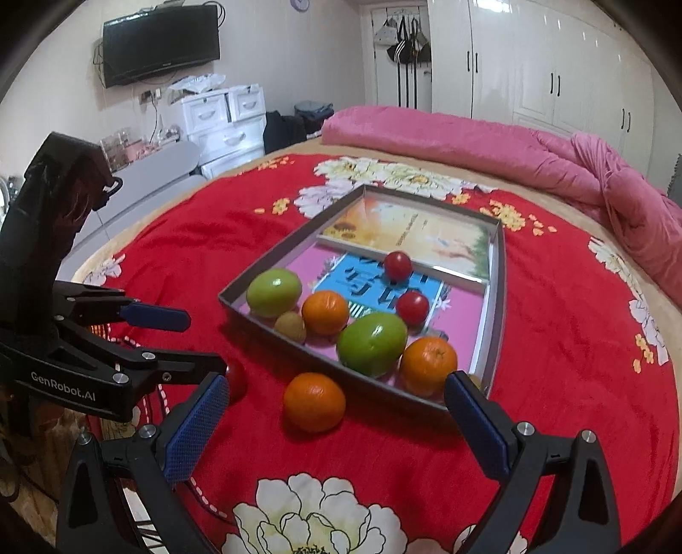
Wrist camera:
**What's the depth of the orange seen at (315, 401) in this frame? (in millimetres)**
The orange seen at (315, 401) sits about 154 millimetres away.

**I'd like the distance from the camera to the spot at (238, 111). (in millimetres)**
Looks like 1142 millimetres.

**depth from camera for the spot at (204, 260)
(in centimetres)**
31.5 centimetres or so.

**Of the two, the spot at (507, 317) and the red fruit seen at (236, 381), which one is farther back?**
It's the spot at (507, 317).

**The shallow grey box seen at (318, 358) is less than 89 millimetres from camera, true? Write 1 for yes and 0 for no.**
0

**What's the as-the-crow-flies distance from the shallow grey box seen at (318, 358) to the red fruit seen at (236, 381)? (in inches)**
Roughly 2.7 inches.

